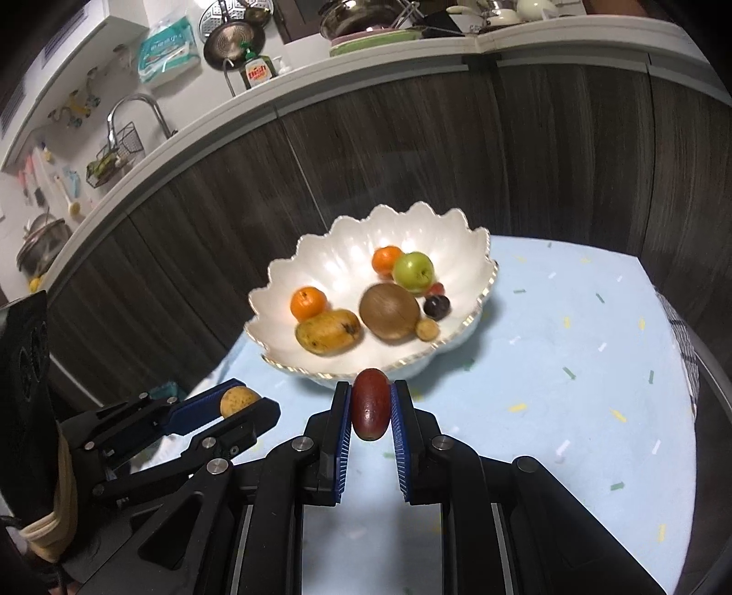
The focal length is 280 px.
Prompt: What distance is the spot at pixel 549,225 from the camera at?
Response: 18.9 inches

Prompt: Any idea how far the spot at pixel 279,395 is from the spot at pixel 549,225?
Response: 22.9 inches

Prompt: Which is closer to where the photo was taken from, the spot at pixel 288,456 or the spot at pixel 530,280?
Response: The spot at pixel 288,456

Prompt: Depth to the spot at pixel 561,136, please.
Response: 12.7 inches

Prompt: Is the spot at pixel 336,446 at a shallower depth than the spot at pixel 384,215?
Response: Yes

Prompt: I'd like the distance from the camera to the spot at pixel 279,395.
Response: 11.5 inches

